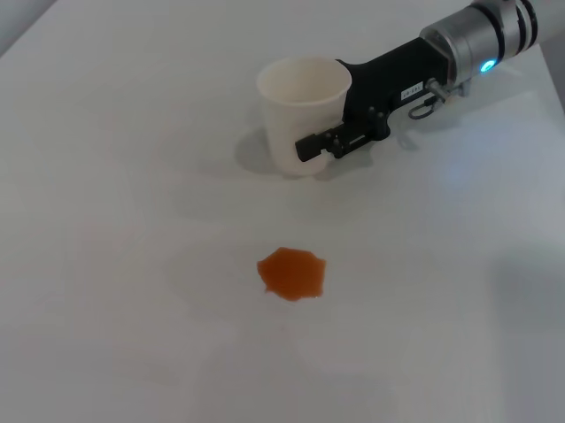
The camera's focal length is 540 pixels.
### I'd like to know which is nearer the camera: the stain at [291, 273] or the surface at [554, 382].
The surface at [554, 382].

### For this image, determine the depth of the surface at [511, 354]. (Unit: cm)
Around 35.0 cm.

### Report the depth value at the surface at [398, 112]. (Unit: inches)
Around 21.0 in.

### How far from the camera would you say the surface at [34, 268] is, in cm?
Around 39.1 cm.

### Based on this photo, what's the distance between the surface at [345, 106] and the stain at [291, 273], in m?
Around 0.135 m.

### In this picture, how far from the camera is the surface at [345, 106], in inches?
Around 16.4 in.

